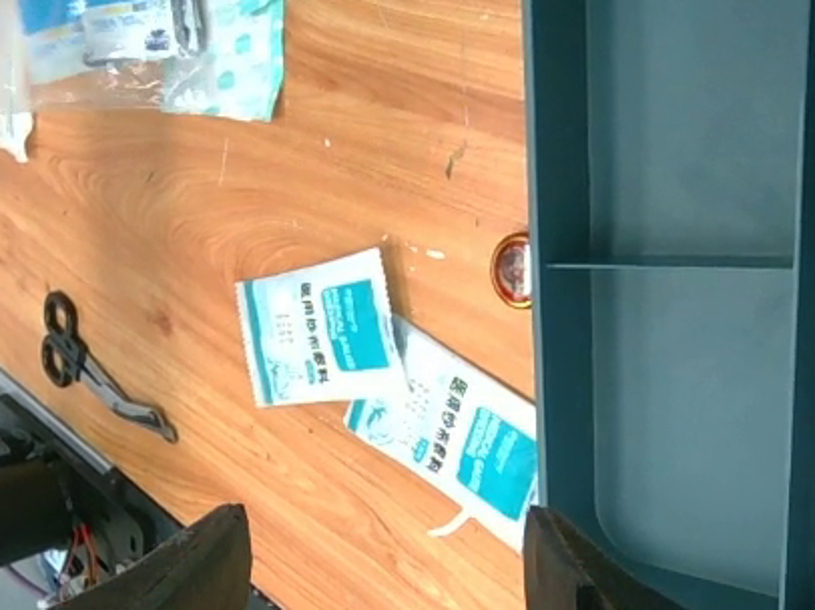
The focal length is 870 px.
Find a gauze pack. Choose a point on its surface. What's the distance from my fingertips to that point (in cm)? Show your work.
Where the fingertips would meet: pixel (385, 522), depth ≈ 14.9 cm
Gauze pack: pixel (318, 308), depth ≈ 36.4 cm
Forward = object depth - fingertip depth = 36.4 - 14.9 = 21.5 cm
Right of the fingertips ≈ -3.7 cm
Down from the fingertips ≈ -6.2 cm
Total distance = sqrt(forward^2 + right^2 + down^2) = sqrt(21.5^2 + (-3.7)^2 + (-6.2)^2) = 22.7 cm
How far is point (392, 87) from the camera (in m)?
0.319
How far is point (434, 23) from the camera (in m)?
0.300
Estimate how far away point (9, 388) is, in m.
0.620
